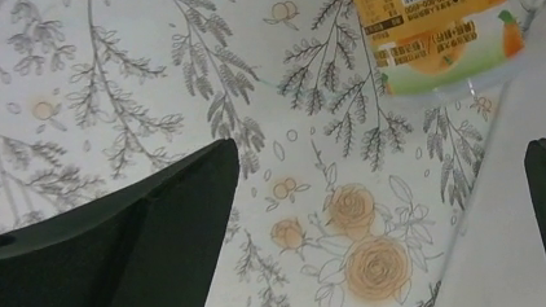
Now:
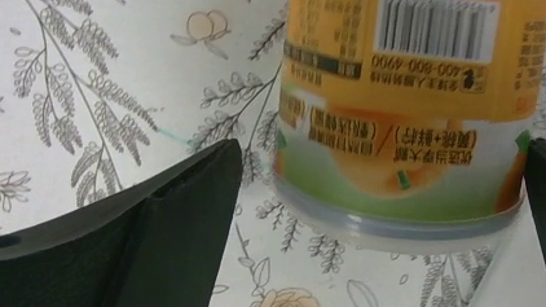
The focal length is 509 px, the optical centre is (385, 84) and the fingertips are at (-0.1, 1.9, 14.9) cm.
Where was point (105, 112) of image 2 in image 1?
[226, 71]
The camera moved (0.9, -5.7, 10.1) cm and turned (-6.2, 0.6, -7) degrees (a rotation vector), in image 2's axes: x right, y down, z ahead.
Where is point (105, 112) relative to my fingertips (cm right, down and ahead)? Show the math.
Match in image 1: (226, 71)
Lens distortion: small
With the camera's turn undone = (226, 71) rotated by (6.2, -0.6, 7) degrees = (225, -4)
Parallax in x = 225 - 105 = 120 px
Pixels from centre = 225 - 385 = -160 px
Depth = (focal length * move right - pixels from centre * move ahead) / parallax = (509 * 0.9 - (-160) * 10.1) / 120 = (458.1 - (-1616)) / 120 = 2074.1 / 120 = 17.3 cm
Right of the camera = (x - centre x) * depth / focal length = (105 - 385) * 17.3 / 509 = -9.5 cm
Down from the camera = (y - centre y) * depth / focal length = (112 - 84) * 17.3 / 509 = 1.0 cm
From the fingertips = (right, down, depth) - fingertips = (-9.5, 1.0, 17.3) - (-0.1, 1.9, 14.9) = (-9.4, -0.9, 2.4) cm
Would closing now pinch that exact spot? no
